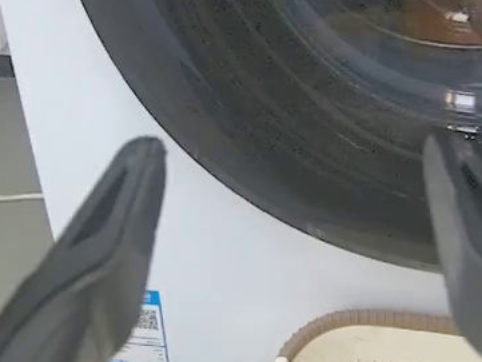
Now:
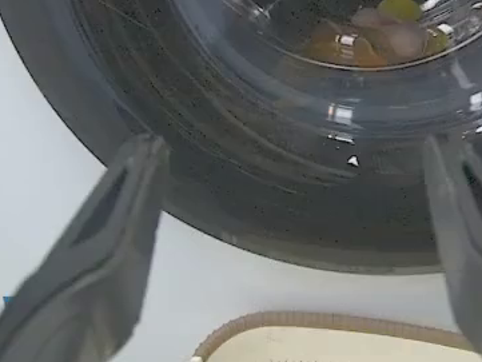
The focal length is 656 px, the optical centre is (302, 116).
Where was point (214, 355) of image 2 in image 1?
[299, 356]
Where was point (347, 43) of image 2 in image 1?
[459, 19]
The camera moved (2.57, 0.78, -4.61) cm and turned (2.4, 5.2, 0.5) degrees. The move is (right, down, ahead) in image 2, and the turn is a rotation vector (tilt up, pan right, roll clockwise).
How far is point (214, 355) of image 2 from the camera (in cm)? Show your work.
Match in image 1: (299, 356)
Lens distortion: small
Corrected for the turn = (299, 356) rotated by (-2.4, -5.2, -0.5) degrees = (241, 389)
Shift in y = 389 - 355 = 34 px
Pixels from centre = 389 - 116 = 273 px
Depth = (focal length * move down - pixels from centre * move ahead) / shift = (656 * 0.78 - 273 * (-4.61)) / 34 = (511.68 - (-1258.53)) / 34 = 1770.21 / 34 = 52.1 cm
